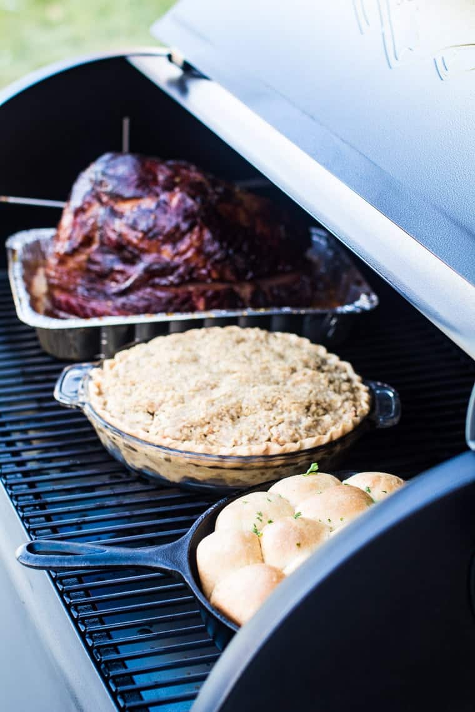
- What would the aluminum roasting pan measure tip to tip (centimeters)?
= 37.9
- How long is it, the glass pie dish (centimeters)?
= 28.7
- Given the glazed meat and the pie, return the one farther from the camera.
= glazed meat
